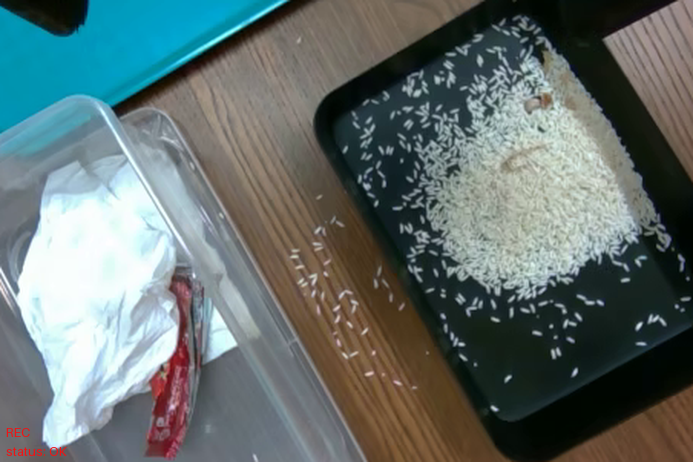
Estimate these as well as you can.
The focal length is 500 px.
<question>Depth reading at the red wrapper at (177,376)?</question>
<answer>Roughly 341 mm.</answer>
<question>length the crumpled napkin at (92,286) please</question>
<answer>It's 166 mm long.</answer>
